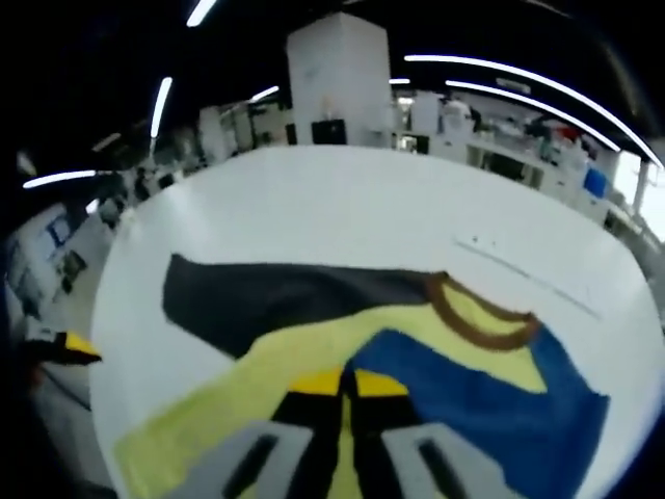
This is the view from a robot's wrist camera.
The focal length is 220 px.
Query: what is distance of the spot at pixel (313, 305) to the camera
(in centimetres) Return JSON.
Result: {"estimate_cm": 21.7}
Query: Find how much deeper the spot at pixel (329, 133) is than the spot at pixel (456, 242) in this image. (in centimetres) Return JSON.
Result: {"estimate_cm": 178.6}
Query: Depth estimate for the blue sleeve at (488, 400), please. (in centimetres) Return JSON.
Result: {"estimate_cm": 12.1}
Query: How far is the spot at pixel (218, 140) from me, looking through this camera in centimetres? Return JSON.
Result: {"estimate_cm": 378.3}
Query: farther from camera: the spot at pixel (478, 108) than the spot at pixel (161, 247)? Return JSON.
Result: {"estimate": true}
